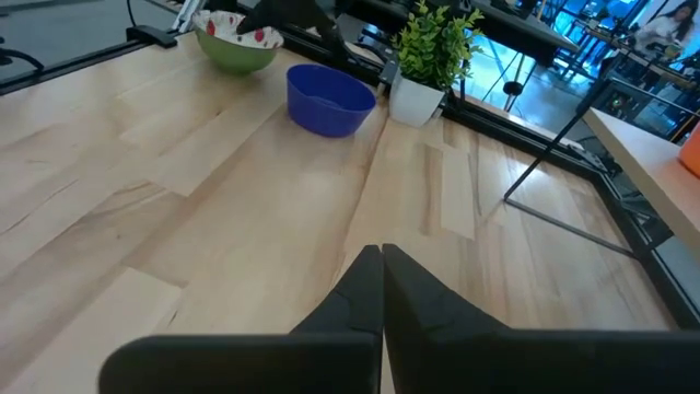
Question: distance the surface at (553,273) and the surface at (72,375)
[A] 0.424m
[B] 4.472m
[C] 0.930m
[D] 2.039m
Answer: A

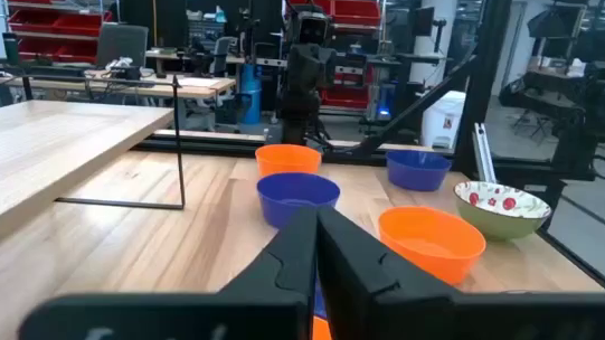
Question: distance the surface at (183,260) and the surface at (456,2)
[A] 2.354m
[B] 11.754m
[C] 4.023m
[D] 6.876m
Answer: C

